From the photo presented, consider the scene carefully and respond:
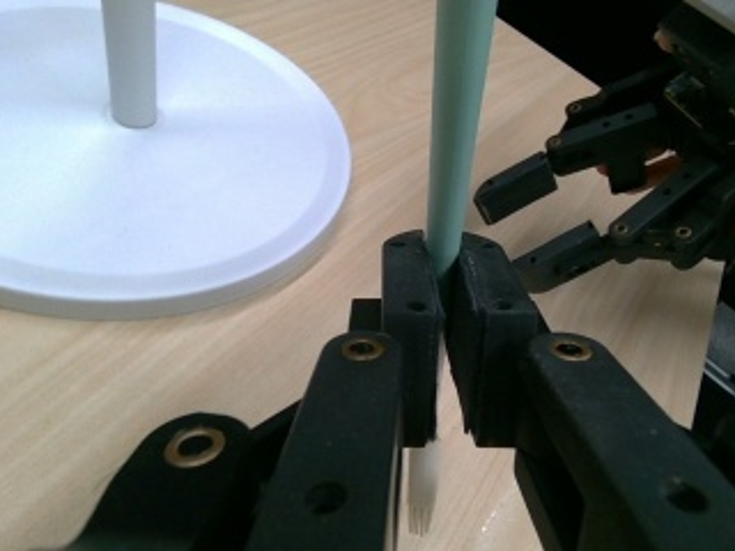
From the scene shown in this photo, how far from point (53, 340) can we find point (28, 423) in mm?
29

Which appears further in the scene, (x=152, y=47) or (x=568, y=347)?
(x=152, y=47)

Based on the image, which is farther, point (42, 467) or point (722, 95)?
point (722, 95)

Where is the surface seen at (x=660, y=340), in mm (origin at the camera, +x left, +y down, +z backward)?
(-168, 38, -273)

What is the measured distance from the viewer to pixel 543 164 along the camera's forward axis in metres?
0.23

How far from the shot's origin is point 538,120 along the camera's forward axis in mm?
385

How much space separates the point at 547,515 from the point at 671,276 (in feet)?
0.99

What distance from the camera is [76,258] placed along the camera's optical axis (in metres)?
0.19

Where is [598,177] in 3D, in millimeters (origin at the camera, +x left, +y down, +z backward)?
(-173, -73, -360)

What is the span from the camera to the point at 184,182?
0.23 m

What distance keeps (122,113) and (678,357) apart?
1.024 ft

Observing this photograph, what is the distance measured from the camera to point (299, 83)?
294 mm

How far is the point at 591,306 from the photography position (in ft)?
0.89

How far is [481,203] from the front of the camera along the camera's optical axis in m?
0.24

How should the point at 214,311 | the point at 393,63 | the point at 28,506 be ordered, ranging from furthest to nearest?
1. the point at 393,63
2. the point at 214,311
3. the point at 28,506

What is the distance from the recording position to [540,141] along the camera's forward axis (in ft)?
1.20

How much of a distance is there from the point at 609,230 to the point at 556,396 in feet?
0.51

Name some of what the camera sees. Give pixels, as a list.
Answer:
- teal handle [460, 113]
